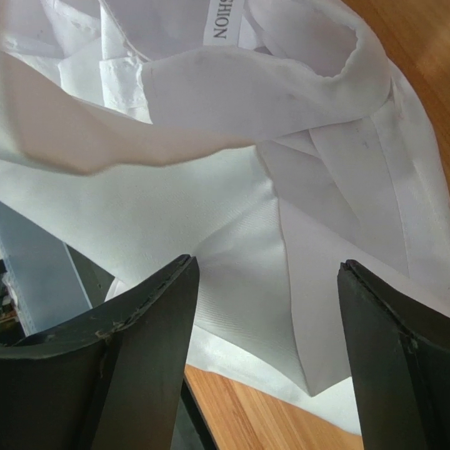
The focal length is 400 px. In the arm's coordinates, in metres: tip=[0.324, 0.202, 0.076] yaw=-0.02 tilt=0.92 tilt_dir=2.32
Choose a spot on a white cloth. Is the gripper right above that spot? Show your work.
White cloth: pixel (304, 197)
Going straight down, the gripper lands at: (265, 269)
Error right in the picture ≈ -0.013 m (measured parallel to the ground, though from here the point appears right of the landing spot)
Error up in the picture ≈ 0.019 m
Picture right, in the arm's axes = (cos(yaw), sin(yaw)) = (cos(-0.02), sin(-0.02)) = (1.000, -0.020)
Picture up, in the arm's axes = (-sin(yaw), cos(yaw)) = (0.020, 1.000)
Move = error right * picture right + error up * picture up = -0.013 * (1.000, -0.020) + 0.019 * (0.020, 1.000) = (-0.013, 0.019) m
Target = tip + move = (0.324, 0.202) + (-0.013, 0.019) = (0.311, 0.221) m
Distance to move = sqrt((-0.013)^2 + 0.019^2) = 0.023 m
Lined up (within 0.02 m)? 0.023 >= 0.02, so no
